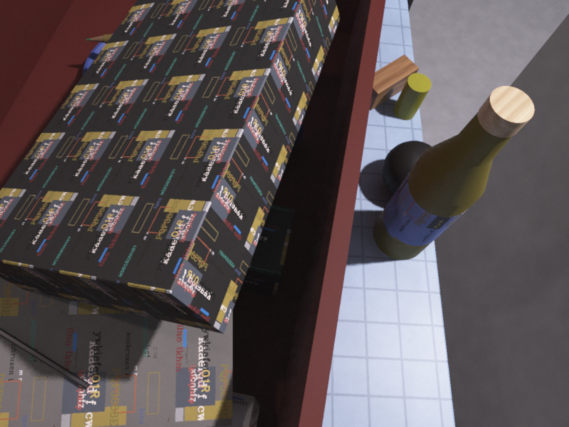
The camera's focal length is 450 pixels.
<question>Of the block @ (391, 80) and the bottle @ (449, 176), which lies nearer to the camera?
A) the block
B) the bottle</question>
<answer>B)</answer>
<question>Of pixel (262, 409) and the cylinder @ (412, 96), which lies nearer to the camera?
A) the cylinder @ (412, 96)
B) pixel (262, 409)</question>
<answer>B)</answer>
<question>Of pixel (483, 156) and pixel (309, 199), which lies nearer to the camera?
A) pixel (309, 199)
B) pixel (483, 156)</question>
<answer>B)</answer>
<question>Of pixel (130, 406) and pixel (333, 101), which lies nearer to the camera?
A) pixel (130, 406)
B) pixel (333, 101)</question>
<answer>A)</answer>
